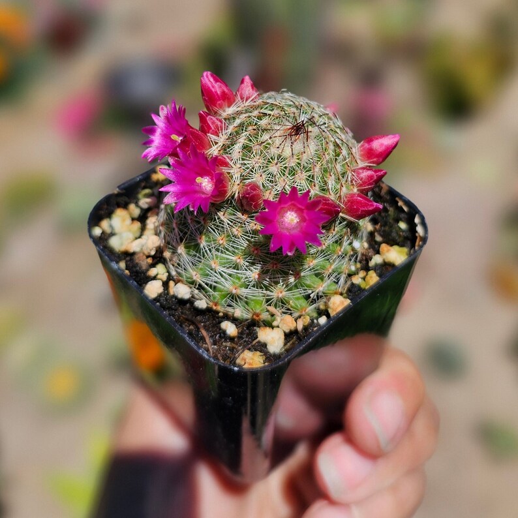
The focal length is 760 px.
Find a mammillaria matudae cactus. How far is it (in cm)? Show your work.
Pixel: (264, 199)
Edge pixels: (201, 77), (321, 306)
Span in the image = sqrt((321 - 201)**2 + (306 - 77)**2) = 259 px
Physical span ~ 6.0 cm
Distance = focal length * physical span / span in the image = 760 * 6.0 / 259 = 17.6 cm
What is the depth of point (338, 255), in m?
0.183
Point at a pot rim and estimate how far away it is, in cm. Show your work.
Pixel: (293, 349)
Edge pixels: (98, 250), (413, 260)
Span in the image = sqrt((413 - 98)**2 + (260 - 250)**2) = 315 px
Physical span ~ 7.5 cm
Distance = focal length * physical span / span in the image = 760 * 7.5 / 315 = 18.1 cm
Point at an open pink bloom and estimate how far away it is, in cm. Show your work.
Pixel: (292, 222)
Edge pixels: (258, 222), (327, 216)
Span in the image = sqrt((327 - 258)**2 + (222 - 216)**2) = 69 px
Physical span ~ 1.5 cm
Distance = focal length * physical span / span in the image = 760 * 1.5 / 69 = 16.5 cm
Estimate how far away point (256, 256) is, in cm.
17.8
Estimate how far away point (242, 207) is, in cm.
17.5
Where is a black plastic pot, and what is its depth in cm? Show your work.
Pixel: (237, 389)
Edge pixels: (174, 363), (385, 334)
Span in the image = sqrt((385 - 174)**2 + (363 - 334)**2) = 213 px
Physical span ~ 5.3 cm
Distance = focal length * physical span / span in the image = 760 * 5.3 / 213 = 18.9 cm
